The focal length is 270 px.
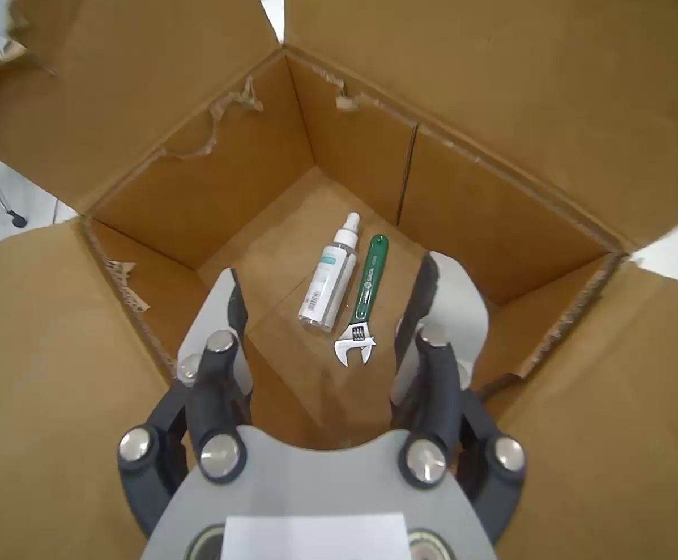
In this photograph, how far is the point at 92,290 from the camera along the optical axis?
171mm

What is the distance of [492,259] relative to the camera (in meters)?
0.242

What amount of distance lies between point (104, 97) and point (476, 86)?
25.0 cm

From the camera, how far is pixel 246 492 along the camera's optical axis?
53mm

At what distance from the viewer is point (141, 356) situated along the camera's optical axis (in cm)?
15.7

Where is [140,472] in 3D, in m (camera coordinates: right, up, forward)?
(-0.047, -0.046, 0.061)

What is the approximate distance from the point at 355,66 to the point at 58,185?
0.248 m

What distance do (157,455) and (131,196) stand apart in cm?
24.7

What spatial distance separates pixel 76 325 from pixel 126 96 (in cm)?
16.7

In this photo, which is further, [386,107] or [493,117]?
[386,107]

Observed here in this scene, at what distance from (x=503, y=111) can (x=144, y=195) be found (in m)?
0.290

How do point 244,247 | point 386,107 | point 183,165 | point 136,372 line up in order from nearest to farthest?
point 136,372
point 386,107
point 183,165
point 244,247

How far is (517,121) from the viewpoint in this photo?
15.2 cm

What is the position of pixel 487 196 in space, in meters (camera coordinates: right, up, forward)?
(0.108, 0.060, 0.198)

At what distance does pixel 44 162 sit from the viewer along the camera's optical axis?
17.2cm

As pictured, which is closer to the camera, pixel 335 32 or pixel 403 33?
pixel 403 33

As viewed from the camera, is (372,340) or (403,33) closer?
(403,33)

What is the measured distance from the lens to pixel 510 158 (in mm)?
168

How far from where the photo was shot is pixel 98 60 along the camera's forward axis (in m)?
0.157

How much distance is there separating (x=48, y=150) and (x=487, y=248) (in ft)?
1.142

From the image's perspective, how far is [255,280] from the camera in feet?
1.111

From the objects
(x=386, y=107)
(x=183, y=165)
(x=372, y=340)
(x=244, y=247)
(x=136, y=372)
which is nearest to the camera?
(x=136, y=372)

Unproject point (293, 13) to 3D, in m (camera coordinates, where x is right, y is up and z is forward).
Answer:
(-0.040, 0.228, 0.213)
